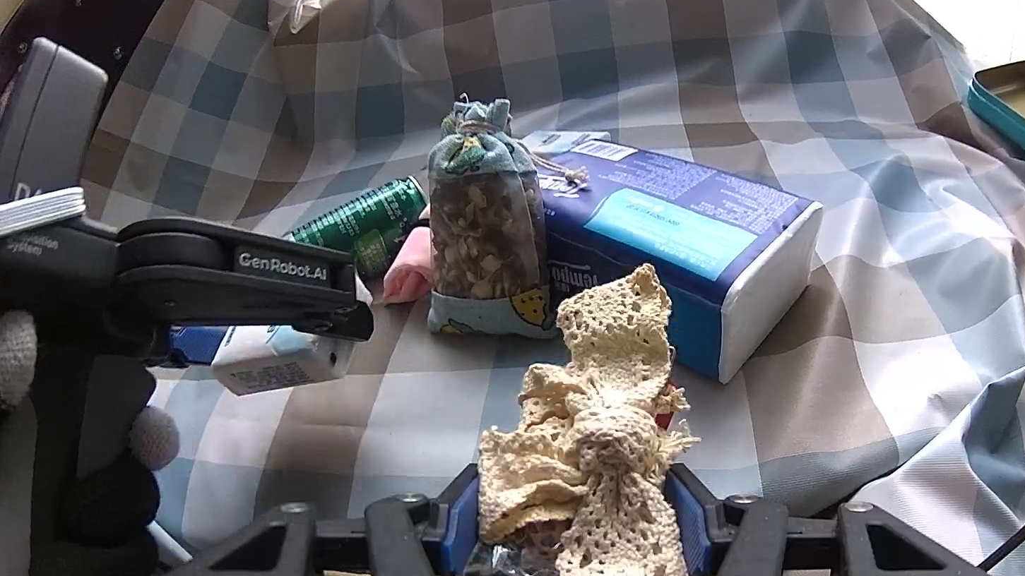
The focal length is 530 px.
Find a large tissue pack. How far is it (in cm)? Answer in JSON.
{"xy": [727, 243], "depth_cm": 21.9}
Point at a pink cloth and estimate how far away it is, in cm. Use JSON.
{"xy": [410, 274], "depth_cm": 30.7}
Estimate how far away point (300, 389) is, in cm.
27.9
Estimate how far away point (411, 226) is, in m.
0.333
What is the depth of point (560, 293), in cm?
28.6
